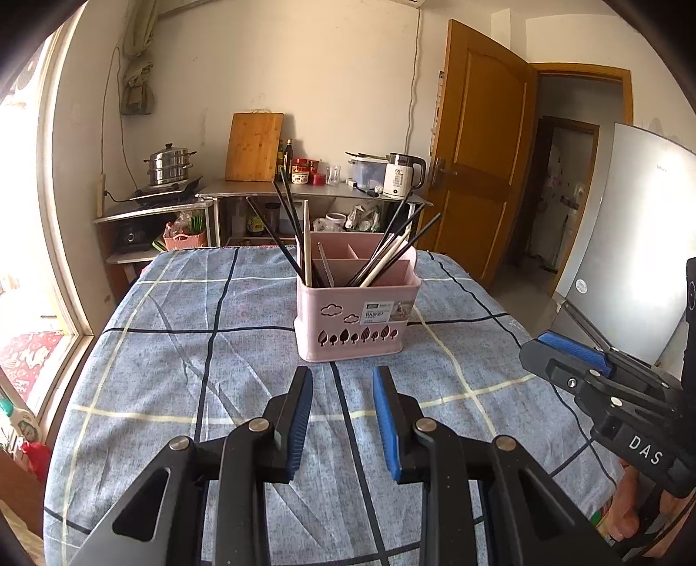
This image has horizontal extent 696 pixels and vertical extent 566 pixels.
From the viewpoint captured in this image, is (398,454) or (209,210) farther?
(209,210)

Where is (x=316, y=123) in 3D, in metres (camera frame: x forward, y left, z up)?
(1.363, 0.176, 1.109)

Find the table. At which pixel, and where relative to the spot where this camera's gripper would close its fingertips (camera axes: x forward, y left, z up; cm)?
(152,348), offset (17.4, 27.2, -2.8)

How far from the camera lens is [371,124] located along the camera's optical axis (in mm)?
1422

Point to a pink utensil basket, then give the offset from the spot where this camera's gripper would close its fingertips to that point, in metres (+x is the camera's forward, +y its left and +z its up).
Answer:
[354, 322], offset (0.197, -0.011, 0.013)

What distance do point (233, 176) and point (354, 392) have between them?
1.540m

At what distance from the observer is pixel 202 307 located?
0.398 metres

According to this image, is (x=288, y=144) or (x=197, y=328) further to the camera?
(x=288, y=144)

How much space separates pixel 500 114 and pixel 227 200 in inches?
69.07

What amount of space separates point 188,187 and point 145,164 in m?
0.580

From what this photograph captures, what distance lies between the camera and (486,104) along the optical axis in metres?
1.100

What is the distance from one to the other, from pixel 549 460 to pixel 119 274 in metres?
1.911

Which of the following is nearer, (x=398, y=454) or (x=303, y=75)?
(x=398, y=454)

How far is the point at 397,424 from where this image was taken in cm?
8.1

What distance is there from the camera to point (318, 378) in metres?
0.318

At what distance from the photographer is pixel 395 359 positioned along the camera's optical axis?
360mm

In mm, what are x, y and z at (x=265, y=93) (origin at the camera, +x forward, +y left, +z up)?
(1182, 479, 1270)

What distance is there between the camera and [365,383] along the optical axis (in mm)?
320

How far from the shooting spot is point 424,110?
140.3cm
